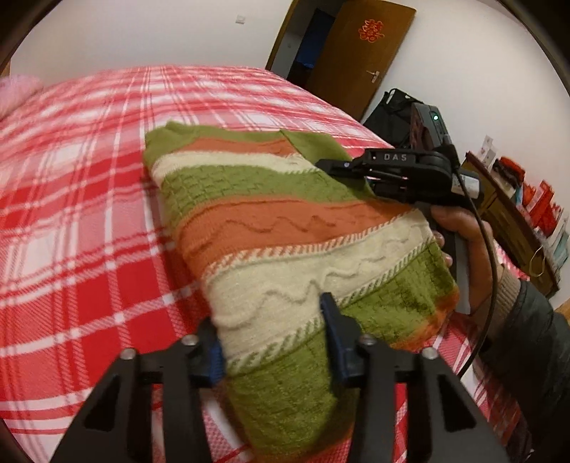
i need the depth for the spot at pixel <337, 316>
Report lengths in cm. 9.5 centimeters
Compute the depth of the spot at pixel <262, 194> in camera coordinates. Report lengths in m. 0.146 meters
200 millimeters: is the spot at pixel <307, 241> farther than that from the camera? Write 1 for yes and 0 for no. 0
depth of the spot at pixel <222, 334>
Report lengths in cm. 8.4 centimeters
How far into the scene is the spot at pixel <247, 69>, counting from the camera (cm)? 89.3 centimeters
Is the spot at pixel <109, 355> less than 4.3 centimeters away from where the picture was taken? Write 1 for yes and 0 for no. 0
